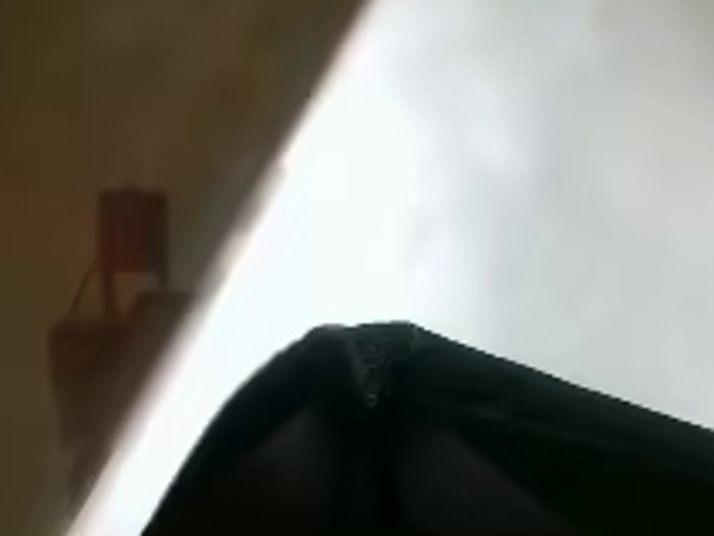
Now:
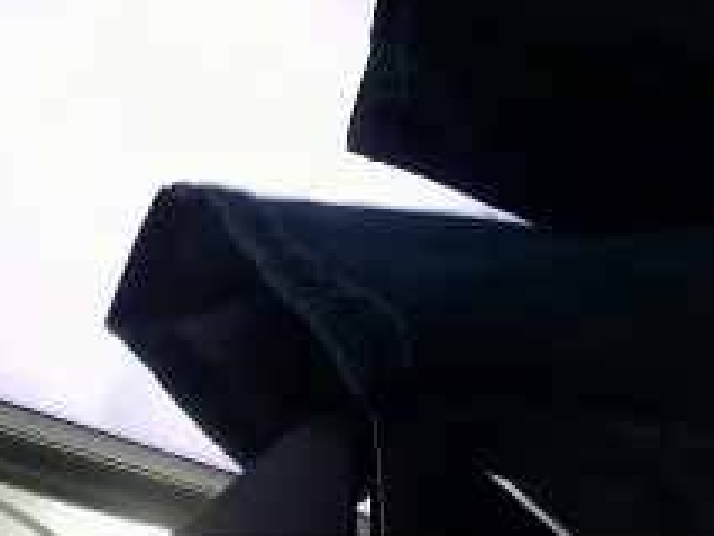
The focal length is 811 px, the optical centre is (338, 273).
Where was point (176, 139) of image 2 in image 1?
out of view
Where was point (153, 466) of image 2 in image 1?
out of view
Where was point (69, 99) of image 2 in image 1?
out of view
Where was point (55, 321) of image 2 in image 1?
out of view
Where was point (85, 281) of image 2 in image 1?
out of view
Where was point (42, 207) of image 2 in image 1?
out of view
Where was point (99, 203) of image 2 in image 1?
out of view
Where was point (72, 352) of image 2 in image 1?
out of view
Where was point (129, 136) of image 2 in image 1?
out of view
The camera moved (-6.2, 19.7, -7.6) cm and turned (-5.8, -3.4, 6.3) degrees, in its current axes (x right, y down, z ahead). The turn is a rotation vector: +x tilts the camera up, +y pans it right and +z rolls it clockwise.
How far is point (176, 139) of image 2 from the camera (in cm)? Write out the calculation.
Same point in image 1: out of view, so can't triangulate
Depth by eye ≈ 36.1 cm
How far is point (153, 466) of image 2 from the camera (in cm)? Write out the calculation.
Same point in image 1: out of view, so can't triangulate
Depth by eye ≈ 38.8 cm
